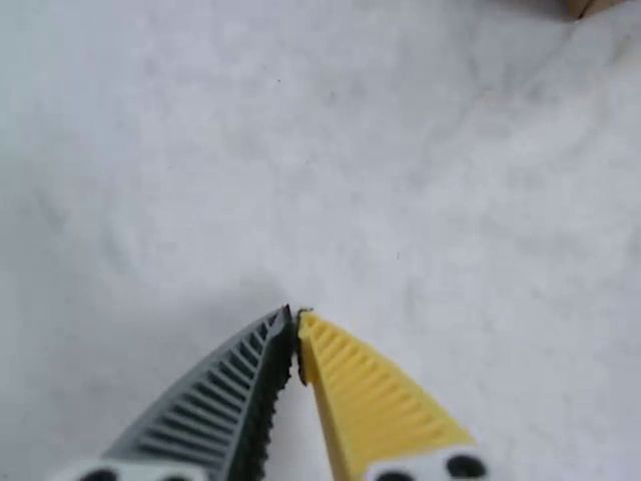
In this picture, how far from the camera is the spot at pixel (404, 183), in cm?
15.0 centimeters
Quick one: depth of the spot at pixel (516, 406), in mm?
134 millimeters
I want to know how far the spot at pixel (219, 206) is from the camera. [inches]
6.1 inches
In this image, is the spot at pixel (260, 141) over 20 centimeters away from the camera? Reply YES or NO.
NO
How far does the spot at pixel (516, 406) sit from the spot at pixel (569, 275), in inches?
1.7 inches
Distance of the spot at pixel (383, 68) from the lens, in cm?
15.9 centimeters
